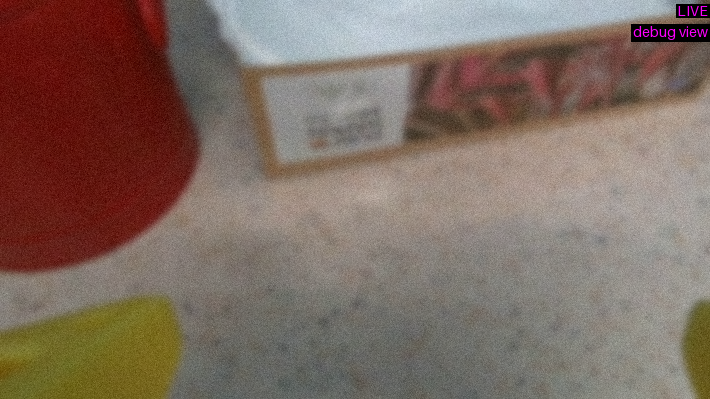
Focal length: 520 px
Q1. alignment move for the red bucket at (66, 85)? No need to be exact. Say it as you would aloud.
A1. Left: ten centimetres, up: two centimetres.

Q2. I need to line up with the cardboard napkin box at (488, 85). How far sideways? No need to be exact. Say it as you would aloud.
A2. Right: two centimetres.

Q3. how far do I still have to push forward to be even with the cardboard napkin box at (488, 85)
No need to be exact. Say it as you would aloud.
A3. Twelve centimetres.

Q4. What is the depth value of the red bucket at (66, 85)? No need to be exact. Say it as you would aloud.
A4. Fourteen centimetres.

